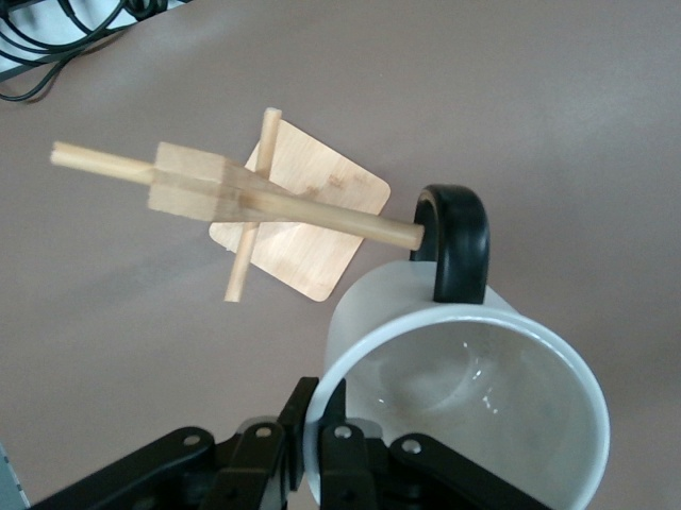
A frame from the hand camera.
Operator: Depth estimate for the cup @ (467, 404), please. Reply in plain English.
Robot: Estimated at 19.5 cm.
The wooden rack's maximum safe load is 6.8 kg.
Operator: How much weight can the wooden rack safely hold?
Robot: 6.8 kg
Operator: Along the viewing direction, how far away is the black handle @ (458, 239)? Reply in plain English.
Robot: It's 12.5 cm away.
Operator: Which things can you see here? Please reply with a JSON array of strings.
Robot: ["white mug with black handle", "wooden rack with pegs", "black gripper", "black cables", "greyish-brown surface"]
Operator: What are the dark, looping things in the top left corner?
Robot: Black cables
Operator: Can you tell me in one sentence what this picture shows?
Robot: A black gripper is holding a white mug by its rim, with the mug's dark handle close to a peg of a wooden rack on a plain greyish-brown surface.
